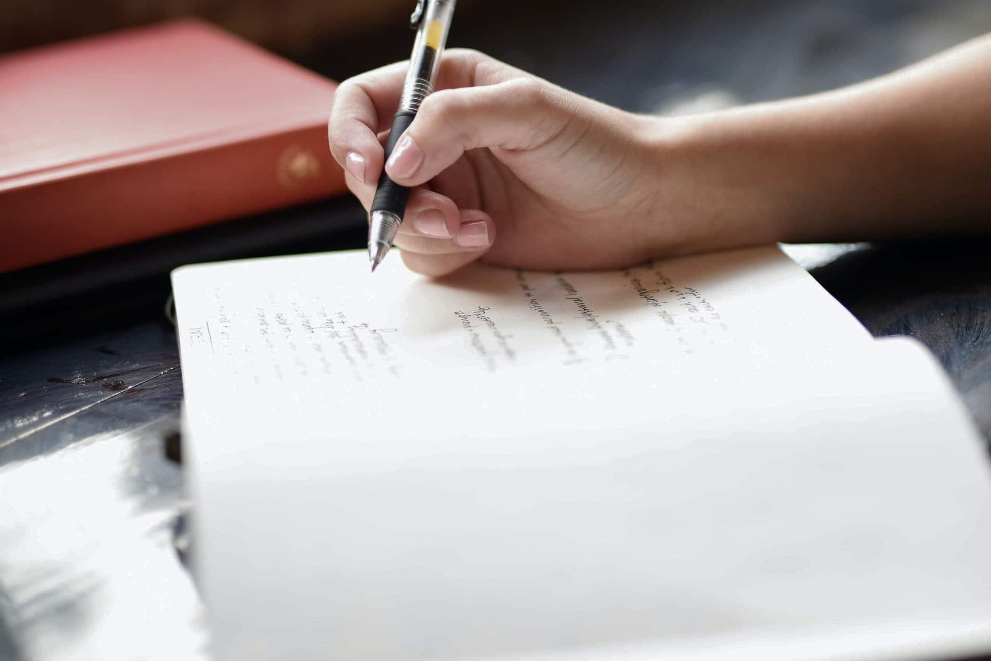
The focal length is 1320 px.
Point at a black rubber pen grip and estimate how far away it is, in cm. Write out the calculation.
Pixel: (387, 184)
Edge pixels: (388, 210), (401, 111)
Size in pixels = sqrt((401 - 388)**2 + (210 - 111)**2) = 100 px
Actual size ~ 3.5 cm
Depth = focal length * actual size / size in pixels = 1320 * 3.5 / 100 = 46.2 cm
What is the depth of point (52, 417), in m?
0.43
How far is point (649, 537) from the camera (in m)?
0.35
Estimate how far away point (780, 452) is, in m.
0.37
